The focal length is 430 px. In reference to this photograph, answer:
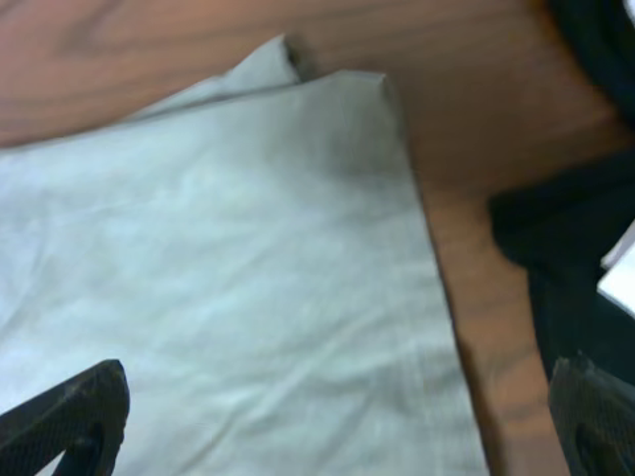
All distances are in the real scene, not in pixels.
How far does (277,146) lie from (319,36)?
62mm

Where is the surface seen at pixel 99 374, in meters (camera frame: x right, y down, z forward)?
(-0.044, 0.028, 0.088)

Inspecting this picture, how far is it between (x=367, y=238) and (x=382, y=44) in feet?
0.325

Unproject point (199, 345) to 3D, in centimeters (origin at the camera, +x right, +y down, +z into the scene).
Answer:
(-6.1, 5.6, 22.6)

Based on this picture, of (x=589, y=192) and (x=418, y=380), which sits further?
(x=418, y=380)

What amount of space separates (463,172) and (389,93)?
0.178ft

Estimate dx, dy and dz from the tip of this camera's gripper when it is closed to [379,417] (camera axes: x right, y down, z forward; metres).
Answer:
(0.026, 0.051, 0.109)

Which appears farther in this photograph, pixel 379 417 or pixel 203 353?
pixel 203 353

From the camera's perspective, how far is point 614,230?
171mm

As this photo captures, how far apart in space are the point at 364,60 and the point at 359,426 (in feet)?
0.596

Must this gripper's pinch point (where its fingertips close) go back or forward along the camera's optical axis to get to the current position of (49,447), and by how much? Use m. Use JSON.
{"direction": "back", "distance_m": 0.021}

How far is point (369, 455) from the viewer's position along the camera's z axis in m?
0.203

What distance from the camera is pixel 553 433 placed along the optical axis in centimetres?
18.6

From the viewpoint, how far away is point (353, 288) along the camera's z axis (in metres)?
0.210

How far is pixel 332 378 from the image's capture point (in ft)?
0.688

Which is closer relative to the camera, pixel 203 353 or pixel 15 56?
pixel 203 353

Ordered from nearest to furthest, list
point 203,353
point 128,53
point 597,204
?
point 597,204 → point 203,353 → point 128,53

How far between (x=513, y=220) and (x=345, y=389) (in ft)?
0.364

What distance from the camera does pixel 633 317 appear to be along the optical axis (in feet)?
0.573

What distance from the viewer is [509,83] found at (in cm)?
20.1

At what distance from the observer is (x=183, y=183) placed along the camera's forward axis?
234 millimetres

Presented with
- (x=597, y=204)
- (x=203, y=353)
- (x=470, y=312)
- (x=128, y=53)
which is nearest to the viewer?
(x=597, y=204)

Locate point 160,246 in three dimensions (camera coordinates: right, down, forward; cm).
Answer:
(-8.4, 0.5, 23.5)

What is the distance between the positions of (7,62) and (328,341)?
25.6 centimetres

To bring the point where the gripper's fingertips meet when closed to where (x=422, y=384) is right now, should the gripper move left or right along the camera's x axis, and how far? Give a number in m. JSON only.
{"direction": "right", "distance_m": 0.046}

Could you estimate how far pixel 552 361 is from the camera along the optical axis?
185mm

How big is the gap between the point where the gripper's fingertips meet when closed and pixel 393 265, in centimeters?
11.9
